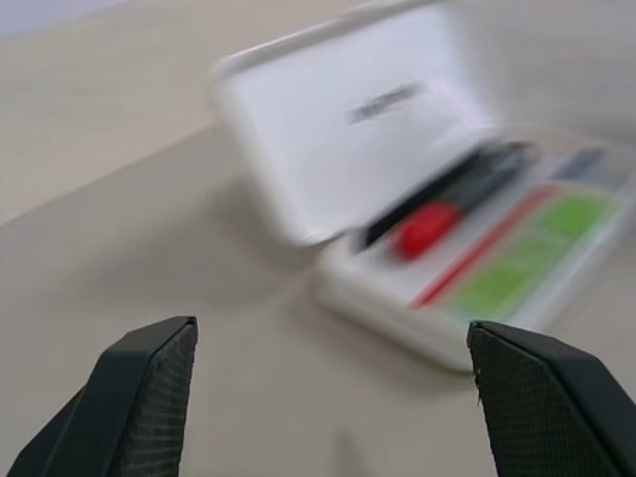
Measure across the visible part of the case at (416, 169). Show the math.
Real size ~ 17.1 cm
Edges: (268, 43), (568, 298)
Size in the image = sqrt((568 - 268)**2 + (298 - 43)**2) = 394 px
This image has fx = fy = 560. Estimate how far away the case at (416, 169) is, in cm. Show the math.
Depth = focal length * real size / size in the image = 560 * 17.1 / 394 = 24.3 cm
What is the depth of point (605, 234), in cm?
25.4
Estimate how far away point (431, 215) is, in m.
0.260
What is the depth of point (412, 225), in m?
0.253
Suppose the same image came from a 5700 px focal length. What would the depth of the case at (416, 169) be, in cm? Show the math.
Depth = focal length * real size / size in the image = 5700 * 17.1 / 394 = 247.4 cm
